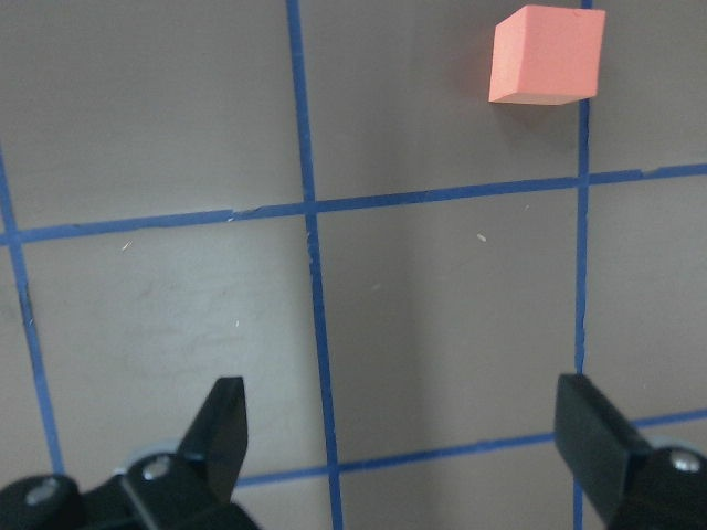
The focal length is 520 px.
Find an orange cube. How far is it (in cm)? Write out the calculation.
Location: (546, 46)
Opposite edges: (492, 52), (599, 60)
Span in the image = sqrt((599 - 492)**2 + (60 - 52)**2) = 107 px
Actual span ~ 8.3 cm
Depth = focal length * actual span / span in the image = 520 * 8.3 / 107 = 40.3 cm
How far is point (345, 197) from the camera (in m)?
0.435
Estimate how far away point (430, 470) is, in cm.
49.2
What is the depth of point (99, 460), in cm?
45.6
